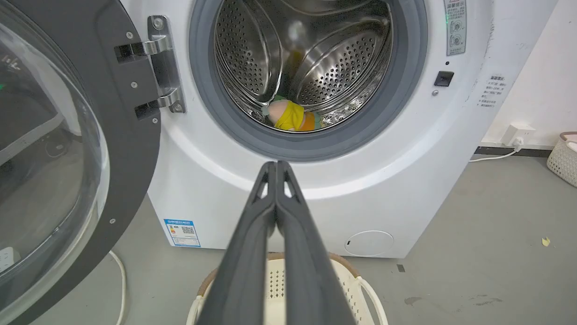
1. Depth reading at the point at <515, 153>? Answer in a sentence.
Looking through the camera, the point at <515, 153> is about 103.3 cm away.
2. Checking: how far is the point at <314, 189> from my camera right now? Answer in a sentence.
In this image, the depth of the point at <314, 189> is roughly 47.2 cm.
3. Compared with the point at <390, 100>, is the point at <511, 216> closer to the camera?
no
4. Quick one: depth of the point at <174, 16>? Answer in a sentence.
Measured from the camera, the point at <174, 16> is 29.1 cm away.
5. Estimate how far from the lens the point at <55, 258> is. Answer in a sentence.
The camera is separated from the point at <55, 258> by 21.1 cm.
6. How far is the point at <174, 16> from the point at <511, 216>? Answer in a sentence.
The real-world distance between the point at <174, 16> and the point at <511, 216> is approximately 109.2 cm.
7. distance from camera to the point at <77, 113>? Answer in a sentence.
From the viewpoint of this photo, the point at <77, 113> is 21.2 cm away.
